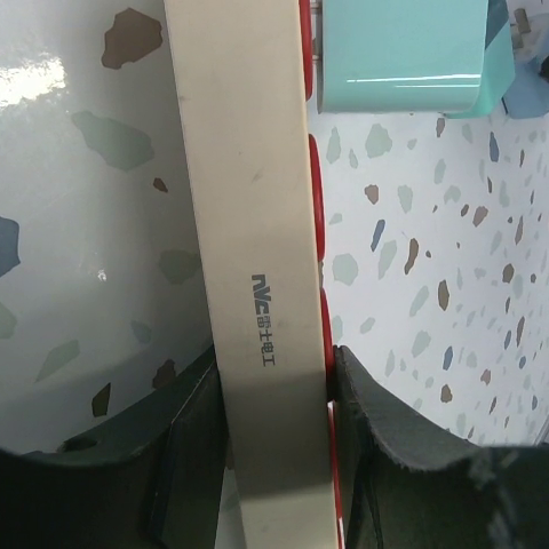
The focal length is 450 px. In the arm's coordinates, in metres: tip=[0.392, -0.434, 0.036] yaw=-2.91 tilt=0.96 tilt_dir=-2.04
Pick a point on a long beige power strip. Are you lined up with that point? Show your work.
Long beige power strip: pixel (236, 50)
Where the gripper would land if lowered straight down: (241, 337)
Error right in the image ≈ -0.034 m
Error up in the image ≈ 0.080 m
Image right, in the arm's axes = (cos(yaw), sin(yaw)) = (cos(-2.91), sin(-2.91)) = (-0.973, -0.230)
Image up, in the arm's axes = (-sin(yaw), cos(yaw)) = (0.230, -0.973)
Move = error right * image right + error up * image up = -0.034 * (-0.973, -0.230) + 0.080 * (0.230, -0.973) = (0.051, -0.070) m
Target = tip + move = (0.392, -0.434) + (0.051, -0.070) = (0.443, -0.504) m
Length of the move = sqrt(0.051^2 + (-0.070)^2) = 0.087 m
Lined up (within 0.02 m)? 0.087 >= 0.02, so no
